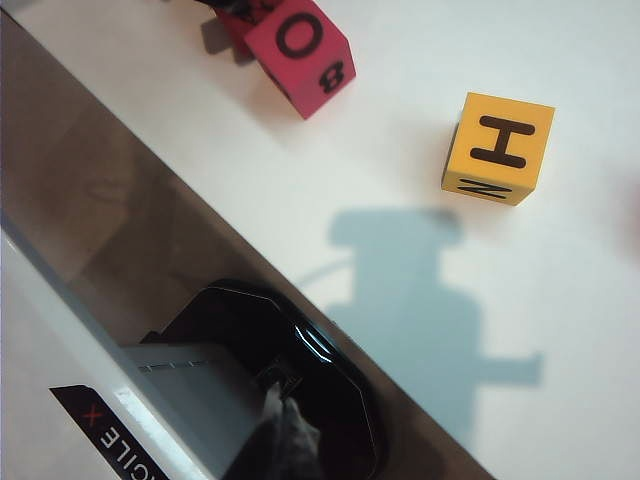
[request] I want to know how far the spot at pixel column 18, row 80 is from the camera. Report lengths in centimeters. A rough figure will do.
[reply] Somewhere near 130 centimeters.
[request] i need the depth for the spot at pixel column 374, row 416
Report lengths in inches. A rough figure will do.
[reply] 39 inches or so.
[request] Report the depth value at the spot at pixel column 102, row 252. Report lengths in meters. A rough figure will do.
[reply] That's 1.21 meters.
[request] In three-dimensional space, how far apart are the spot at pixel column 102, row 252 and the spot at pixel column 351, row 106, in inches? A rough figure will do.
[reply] I'd say 42 inches.
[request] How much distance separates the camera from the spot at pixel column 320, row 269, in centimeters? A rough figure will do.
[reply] The camera is 32 centimeters from the spot at pixel column 320, row 269.
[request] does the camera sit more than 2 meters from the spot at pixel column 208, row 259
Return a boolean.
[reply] false
